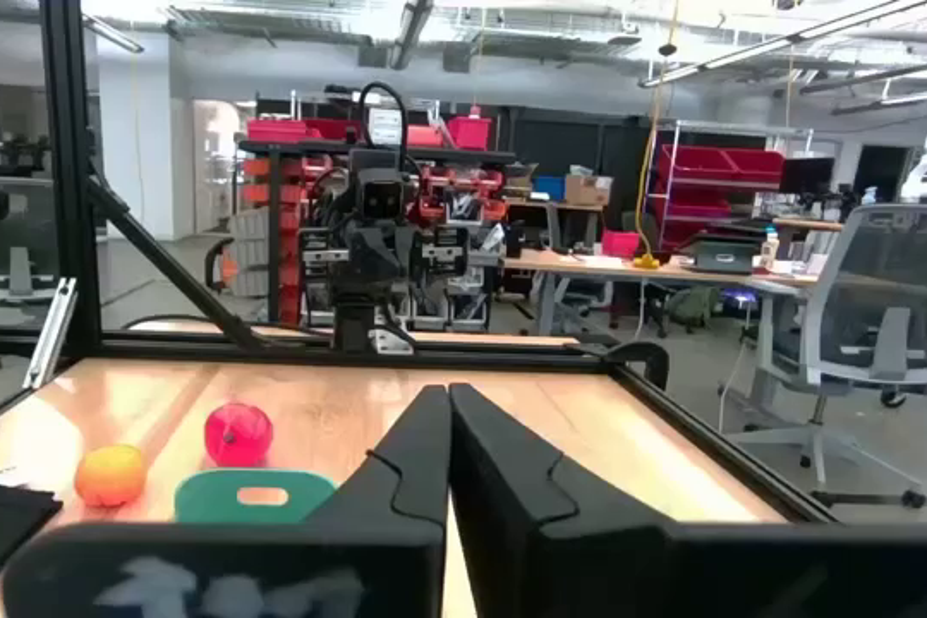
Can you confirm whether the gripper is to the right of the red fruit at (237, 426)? yes
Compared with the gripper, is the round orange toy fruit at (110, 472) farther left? yes
